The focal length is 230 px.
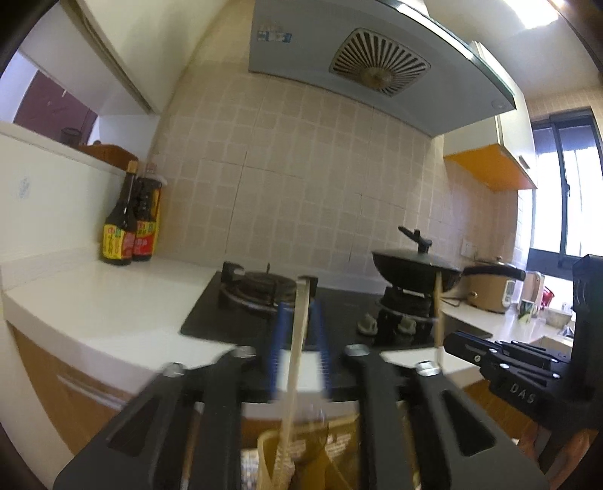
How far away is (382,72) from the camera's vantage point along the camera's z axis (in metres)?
0.567

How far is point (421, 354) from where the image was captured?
337mm

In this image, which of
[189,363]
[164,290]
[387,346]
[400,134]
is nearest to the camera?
[189,363]

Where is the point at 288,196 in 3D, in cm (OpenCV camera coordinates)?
(-4.3, -18.6, 78.7)

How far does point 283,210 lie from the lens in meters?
0.787

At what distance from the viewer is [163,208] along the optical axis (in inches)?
27.16

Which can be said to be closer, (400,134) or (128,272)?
(128,272)

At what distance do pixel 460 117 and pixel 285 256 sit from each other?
36.07 inches

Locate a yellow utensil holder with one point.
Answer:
[301, 456]

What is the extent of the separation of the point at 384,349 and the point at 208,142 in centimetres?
79.5

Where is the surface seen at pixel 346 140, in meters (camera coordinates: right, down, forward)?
(0.173, -0.422, 0.810)

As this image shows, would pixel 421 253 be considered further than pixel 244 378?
Yes

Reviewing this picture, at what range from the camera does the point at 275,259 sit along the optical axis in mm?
800

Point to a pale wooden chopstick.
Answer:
(297, 339)

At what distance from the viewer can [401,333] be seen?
0.416m

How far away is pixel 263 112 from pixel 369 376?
2.860 feet

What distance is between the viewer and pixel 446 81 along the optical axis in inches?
20.18

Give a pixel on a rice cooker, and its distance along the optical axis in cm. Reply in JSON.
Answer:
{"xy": [490, 290], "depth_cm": 80.0}

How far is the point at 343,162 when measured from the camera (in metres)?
0.817
